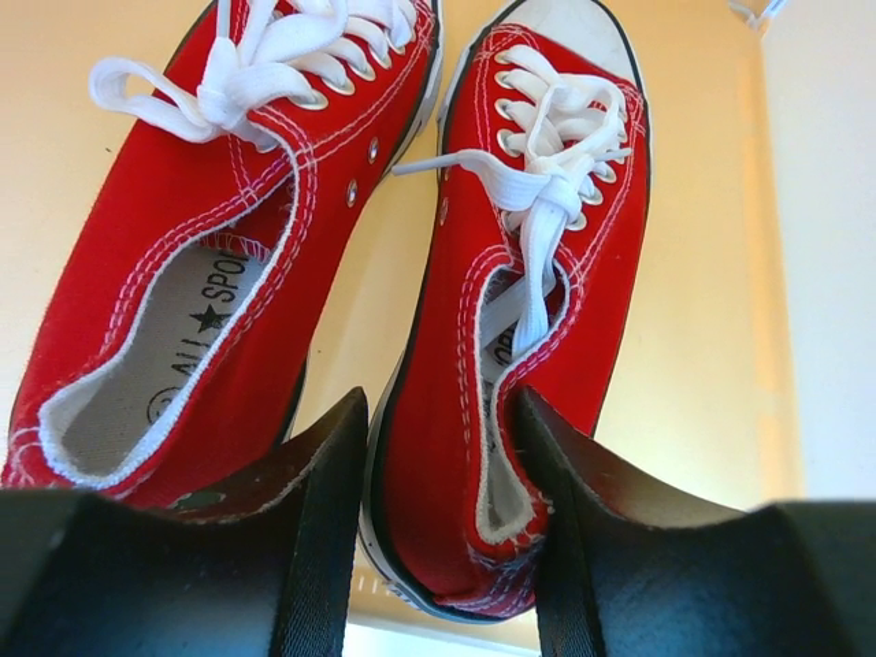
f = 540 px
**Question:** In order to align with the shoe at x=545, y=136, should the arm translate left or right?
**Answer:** right

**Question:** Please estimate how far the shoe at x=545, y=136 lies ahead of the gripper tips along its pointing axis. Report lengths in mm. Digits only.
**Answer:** 78

